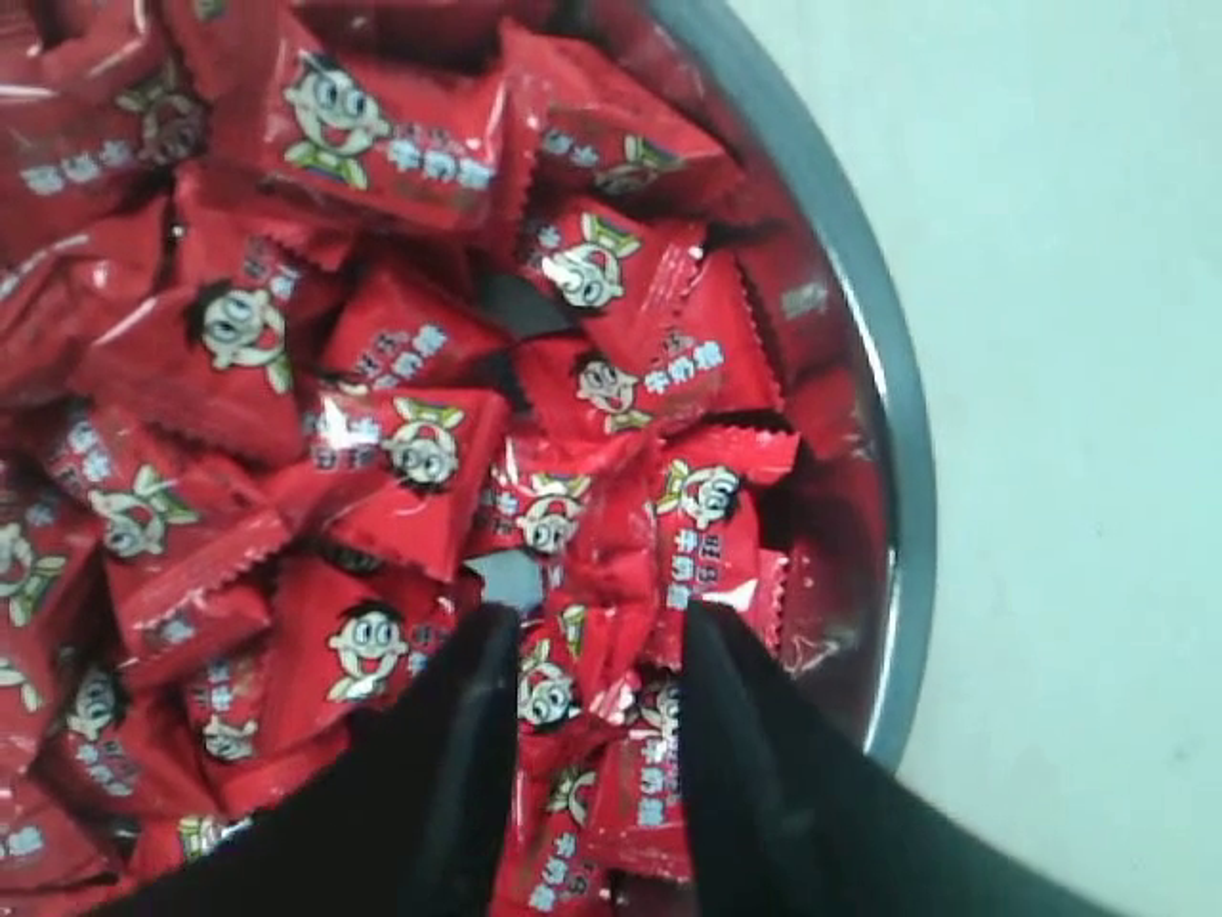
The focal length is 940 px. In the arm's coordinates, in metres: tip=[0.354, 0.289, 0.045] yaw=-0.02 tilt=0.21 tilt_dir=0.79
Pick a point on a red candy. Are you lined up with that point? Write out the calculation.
Red candy: at (621, 272)
Spot straight below the gripper: (578, 587)
Gap right in the picture: about 0.008 m
Gap up in the picture: about 0.048 m
Picture right, in the arm's axes = (cos(yaw), sin(yaw)) = (cos(-0.02), sin(-0.02)) = (1.000, -0.020)
Picture up, in the arm's axes = (-sin(yaw), cos(yaw)) = (0.020, 1.000)
Move = gap right * picture right + gap up * picture up = 0.008 * (1.000, -0.020) + 0.048 * (0.020, 1.000) = (0.009, 0.048) m
Target = tip + move = (0.354, 0.289) + (0.009, 0.048) = (0.363, 0.337) m
Distance to move = sqrt(0.009^2 + 0.048^2) = 0.049 m
Lined up (within 0.02 m)? 0.049 >= 0.02, so no
